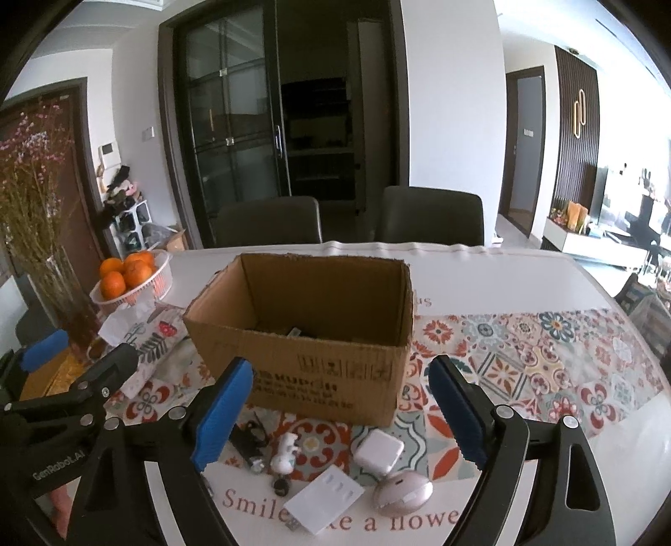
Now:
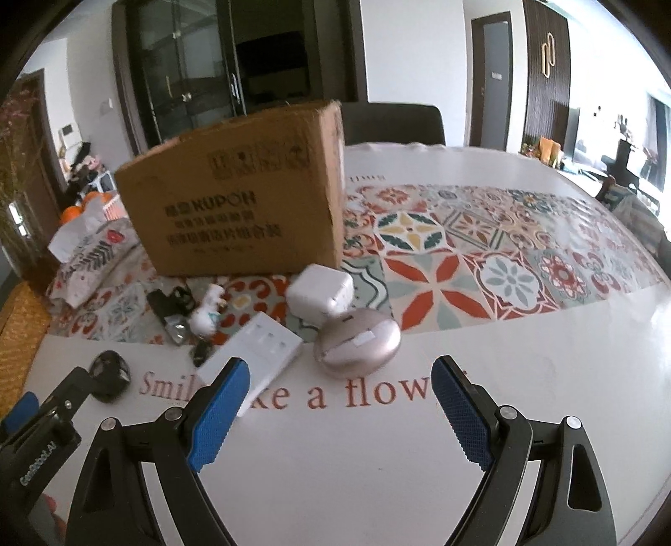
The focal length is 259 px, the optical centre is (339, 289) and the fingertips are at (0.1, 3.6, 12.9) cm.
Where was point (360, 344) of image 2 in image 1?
[406, 501]
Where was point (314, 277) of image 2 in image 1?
[376, 445]
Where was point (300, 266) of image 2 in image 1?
[361, 422]
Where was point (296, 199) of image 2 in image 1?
[372, 395]
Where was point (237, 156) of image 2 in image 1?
[327, 364]
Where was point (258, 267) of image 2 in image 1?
[324, 415]
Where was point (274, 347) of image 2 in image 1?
[344, 494]
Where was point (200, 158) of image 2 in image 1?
[289, 354]
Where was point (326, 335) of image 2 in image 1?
[382, 490]
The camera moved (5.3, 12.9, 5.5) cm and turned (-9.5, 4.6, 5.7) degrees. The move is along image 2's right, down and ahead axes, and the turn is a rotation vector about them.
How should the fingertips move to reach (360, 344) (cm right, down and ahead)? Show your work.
Match in image 1: (406, 501)
Lens distortion: too large to triangulate
Estimated depth ≈ 16.1 cm
Right of the camera = (x - centre x) * depth / focal length = (360 - 339) * 16.1 / 259 = 1.3 cm
Down from the camera = (y - centre y) * depth / focal length = (344 - 289) * 16.1 / 259 = 3.4 cm
Offset = (right, down, depth) - fingertips = (1.3, 3.4, 16.1) - (0.1, 3.6, 12.9) = (1.2, -0.2, 3.2) cm
Between the fingers? no
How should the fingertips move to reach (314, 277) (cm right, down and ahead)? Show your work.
Match in image 1: (376, 445)
Lens distortion: too large to triangulate
Estimated depth ≈ 20.8 cm
Right of the camera = (x - centre x) * depth / focal length = (314 - 339) * 20.8 / 259 = -2.0 cm
Down from the camera = (y - centre y) * depth / focal length = (277 - 289) * 20.8 / 259 = -1.0 cm
Offset = (right, down, depth) - fingertips = (-2.0, -1.0, 20.8) - (0.1, 3.6, 12.9) = (-2.1, -4.6, 7.9) cm
Between the fingers? no
